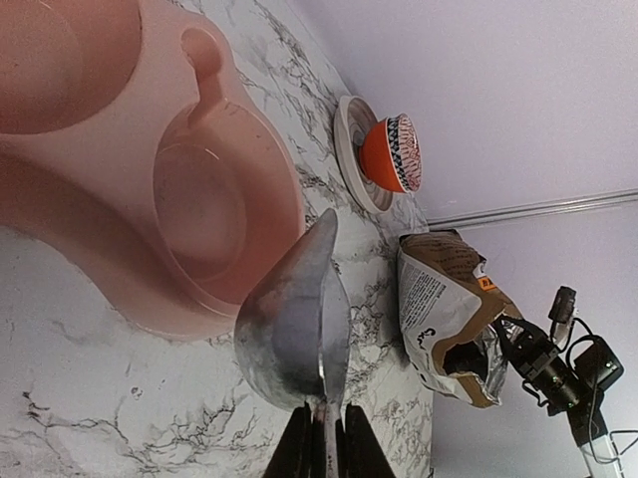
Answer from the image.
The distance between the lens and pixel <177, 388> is 0.182 metres.
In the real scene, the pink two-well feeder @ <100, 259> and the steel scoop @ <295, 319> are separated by 0.102 metres, point to point.
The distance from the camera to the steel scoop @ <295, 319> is 0.100 metres.
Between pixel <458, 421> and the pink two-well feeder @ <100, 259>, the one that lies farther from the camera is pixel <458, 421>.
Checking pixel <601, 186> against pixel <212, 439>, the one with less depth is pixel <212, 439>.
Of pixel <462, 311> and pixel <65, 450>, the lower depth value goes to pixel <65, 450>.
